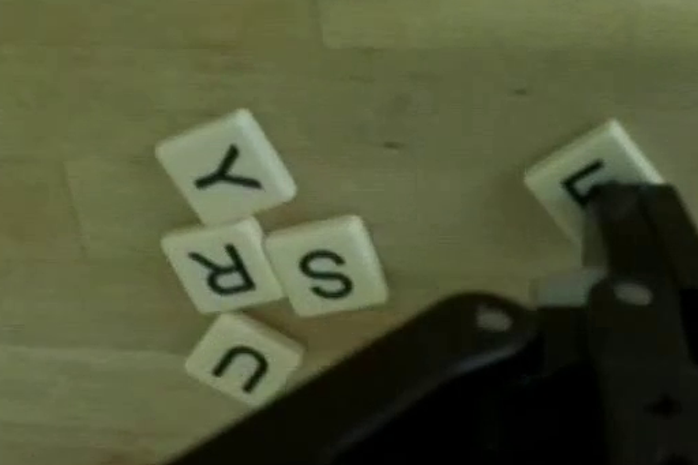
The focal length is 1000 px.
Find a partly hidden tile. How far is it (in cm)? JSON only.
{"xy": [590, 173], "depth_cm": 17.3}
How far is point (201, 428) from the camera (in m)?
0.217
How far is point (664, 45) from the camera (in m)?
0.160
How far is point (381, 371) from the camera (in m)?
0.109
